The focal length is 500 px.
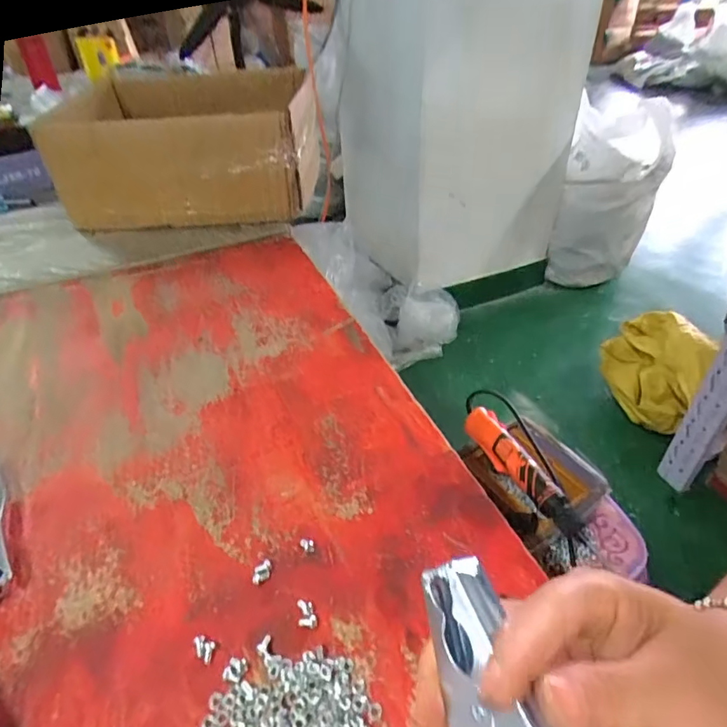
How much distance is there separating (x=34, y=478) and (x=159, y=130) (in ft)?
1.815

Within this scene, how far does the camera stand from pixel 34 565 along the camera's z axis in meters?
0.369

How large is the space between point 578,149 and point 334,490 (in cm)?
175.4

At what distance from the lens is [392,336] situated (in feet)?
6.081

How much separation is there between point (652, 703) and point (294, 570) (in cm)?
24.5

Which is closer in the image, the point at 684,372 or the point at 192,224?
the point at 192,224

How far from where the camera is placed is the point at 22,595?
35.1cm

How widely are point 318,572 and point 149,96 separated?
41.68 inches

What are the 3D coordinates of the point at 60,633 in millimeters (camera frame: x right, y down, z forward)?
(-200, 178, 330)

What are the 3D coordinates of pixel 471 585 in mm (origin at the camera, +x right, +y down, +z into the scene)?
(39, 79, 178)

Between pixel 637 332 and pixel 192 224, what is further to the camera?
pixel 637 332

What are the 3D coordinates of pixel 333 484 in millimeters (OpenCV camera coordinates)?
(-24, 100, 413)

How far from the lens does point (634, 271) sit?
2.179 metres

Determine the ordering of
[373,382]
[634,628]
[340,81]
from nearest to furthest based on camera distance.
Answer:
[634,628], [373,382], [340,81]

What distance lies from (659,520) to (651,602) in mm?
1373

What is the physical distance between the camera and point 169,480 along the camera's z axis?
425mm

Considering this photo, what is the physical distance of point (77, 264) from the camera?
742 millimetres

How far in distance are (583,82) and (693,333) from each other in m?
0.905

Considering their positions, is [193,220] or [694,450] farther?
[694,450]

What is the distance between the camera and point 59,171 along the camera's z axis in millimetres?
776

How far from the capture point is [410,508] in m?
0.396

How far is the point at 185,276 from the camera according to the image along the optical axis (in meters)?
0.714

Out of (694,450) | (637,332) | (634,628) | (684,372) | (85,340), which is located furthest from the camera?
(637,332)
